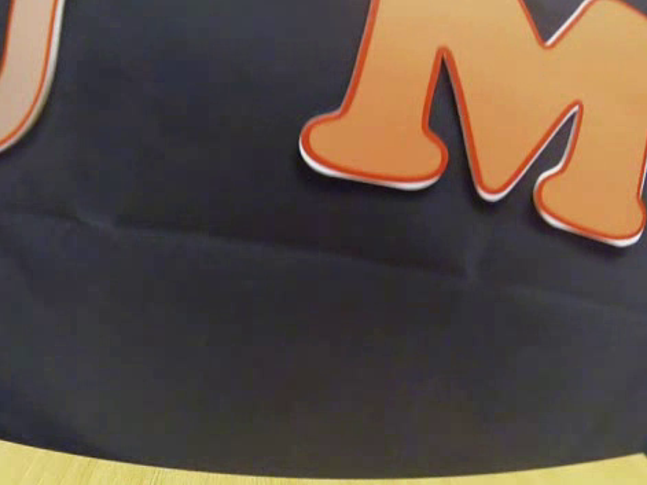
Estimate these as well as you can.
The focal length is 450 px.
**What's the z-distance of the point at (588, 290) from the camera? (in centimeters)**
41.5 centimeters from the camera.

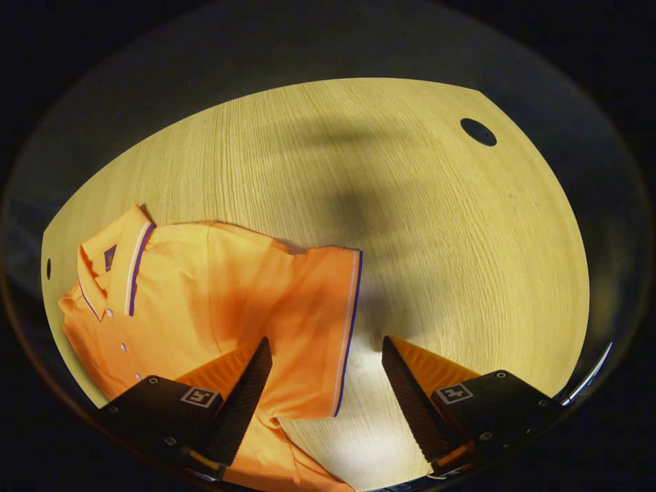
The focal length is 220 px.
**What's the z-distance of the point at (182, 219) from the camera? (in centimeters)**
17.0 centimeters from the camera.

